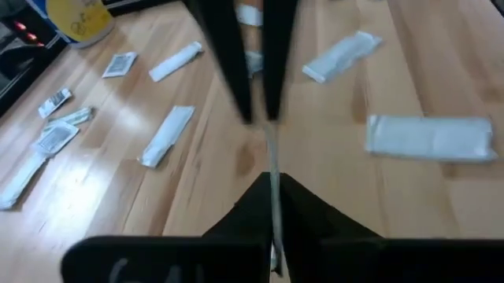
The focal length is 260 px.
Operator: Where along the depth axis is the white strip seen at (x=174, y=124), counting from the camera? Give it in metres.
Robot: The camera is separated from the white strip seen at (x=174, y=124) by 0.304 metres.
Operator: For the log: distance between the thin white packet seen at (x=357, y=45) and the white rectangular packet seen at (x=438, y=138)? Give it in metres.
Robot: The straight-line distance between the thin white packet seen at (x=357, y=45) and the white rectangular packet seen at (x=438, y=138) is 0.149 metres.
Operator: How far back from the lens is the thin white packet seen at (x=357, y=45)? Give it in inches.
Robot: Looking through the camera, the thin white packet seen at (x=357, y=45) is about 11.8 inches away.
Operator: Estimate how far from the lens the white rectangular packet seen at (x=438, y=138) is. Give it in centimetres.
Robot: The distance between the lens and the white rectangular packet seen at (x=438, y=138) is 20.3 centimetres.
